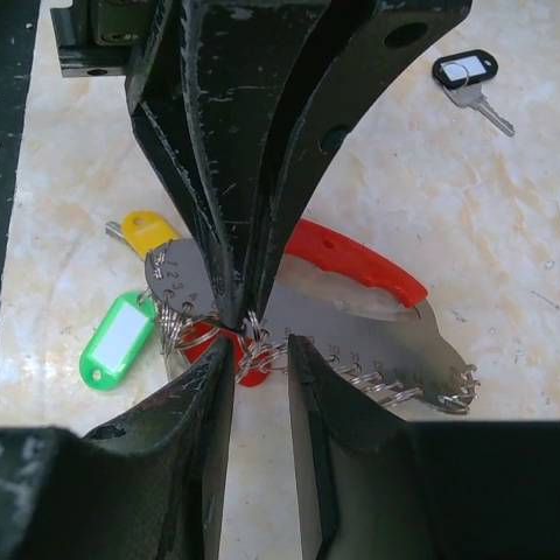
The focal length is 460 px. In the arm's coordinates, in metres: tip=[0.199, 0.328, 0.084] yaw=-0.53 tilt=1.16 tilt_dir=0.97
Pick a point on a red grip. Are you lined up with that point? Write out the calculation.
Red grip: pixel (315, 244)
Going straight down, the gripper lands at: (252, 355)
Offset right in the picture: about 0.035 m
Offset up in the picture: about 0.061 m
Picture right, in the arm's axes = (cos(yaw), sin(yaw)) = (cos(-0.53), sin(-0.53)) = (0.863, -0.506)
Picture up, in the arm's axes = (-sin(yaw), cos(yaw)) = (0.506, 0.863)
Move = offset right * picture right + offset up * picture up = 0.035 * (0.863, -0.506) + 0.061 * (0.506, 0.863) = (0.061, 0.035) m
Target = tip + move = (0.199, 0.328) + (0.061, 0.035) = (0.260, 0.363) m
Distance to move = sqrt(0.061^2 + 0.035^2) = 0.070 m
Lined up (within 0.02 m)? 0.070 >= 0.02, so no
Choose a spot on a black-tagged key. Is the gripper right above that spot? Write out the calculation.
Black-tagged key: pixel (470, 67)
Going straight down, the gripper lands at: (252, 355)
Offset right in the picture: about 0.139 m
Offset up in the picture: about 0.188 m
Picture right, in the arm's axes = (cos(yaw), sin(yaw)) = (cos(-0.53), sin(-0.53)) = (0.863, -0.506)
Picture up, in the arm's axes = (-sin(yaw), cos(yaw)) = (0.506, 0.863)
Move = offset right * picture right + offset up * picture up = 0.139 * (0.863, -0.506) + 0.188 * (0.506, 0.863) = (0.215, 0.092) m
Target = tip + move = (0.199, 0.328) + (0.215, 0.092) = (0.414, 0.420) m
Distance to move = sqrt(0.215^2 + 0.092^2) = 0.234 m
Lined up (within 0.02 m)? 0.234 >= 0.02, so no
